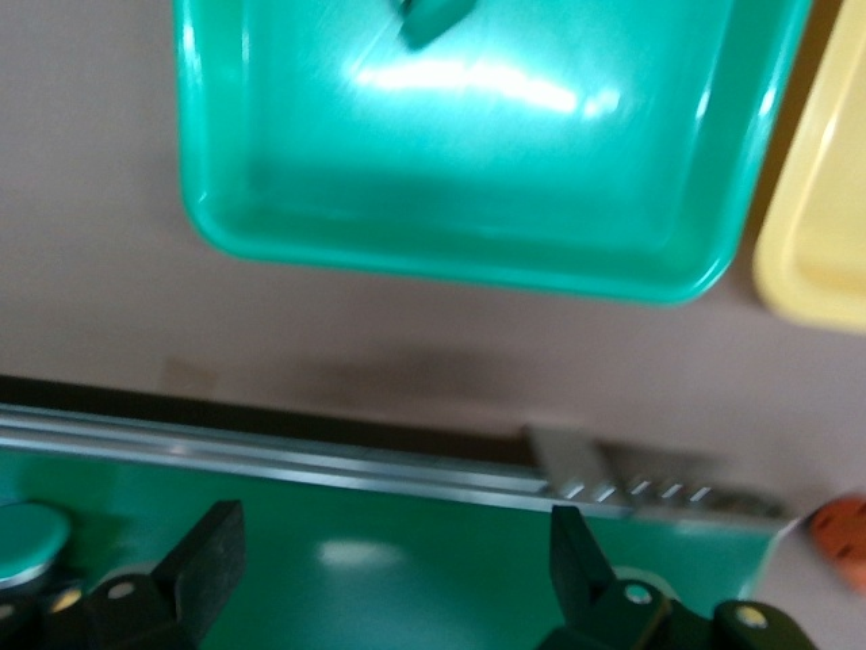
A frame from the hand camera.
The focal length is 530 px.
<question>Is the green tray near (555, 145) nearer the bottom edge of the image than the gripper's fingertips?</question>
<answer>no</answer>
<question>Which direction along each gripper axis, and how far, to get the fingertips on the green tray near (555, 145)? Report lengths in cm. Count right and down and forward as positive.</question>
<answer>[6.8, -13.5, 9.8]</answer>
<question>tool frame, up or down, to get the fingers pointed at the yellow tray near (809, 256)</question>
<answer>up</answer>
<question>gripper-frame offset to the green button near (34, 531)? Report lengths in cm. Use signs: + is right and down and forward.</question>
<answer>[-16.9, 4.0, 6.6]</answer>
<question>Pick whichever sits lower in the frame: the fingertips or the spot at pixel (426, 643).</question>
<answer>the spot at pixel (426, 643)</answer>
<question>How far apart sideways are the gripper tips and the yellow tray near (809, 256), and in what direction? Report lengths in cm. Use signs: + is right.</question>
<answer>20.0</answer>
